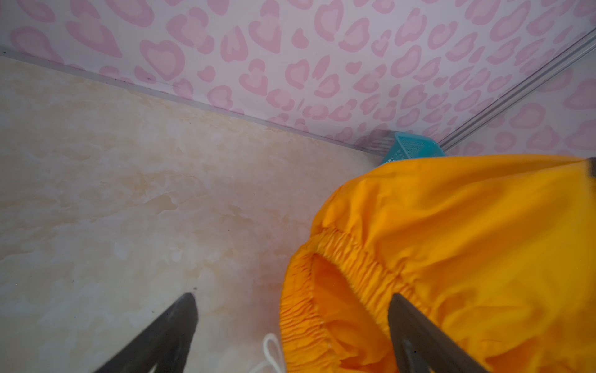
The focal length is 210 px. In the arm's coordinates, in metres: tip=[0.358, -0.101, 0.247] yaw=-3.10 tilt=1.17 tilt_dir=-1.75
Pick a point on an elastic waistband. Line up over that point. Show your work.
Elastic waistband: at (354, 258)
Spot straight below the gripper: (203, 340)
Offset right in the image ≈ 0.084 m
Offset up in the image ≈ 0.046 m
Image right, in the arm's axes = (cos(yaw), sin(yaw)) = (cos(-3.10), sin(-3.10)) = (-0.999, -0.042)
Image up, in the arm's axes = (-sin(yaw), cos(yaw)) = (0.042, -0.999)
Move = offset right * image right + offset up * image up = 0.084 * (-0.999, -0.042) + 0.046 * (0.042, -0.999) = (-0.082, -0.049) m
New position = tip + move = (0.358, -0.101) + (-0.082, -0.049) = (0.276, -0.150) m
Length of the move = sqrt((-0.082)^2 + (-0.049)^2) = 0.096 m
Lined up before the move (within 0.02 m)? 0.096 >= 0.02, so no
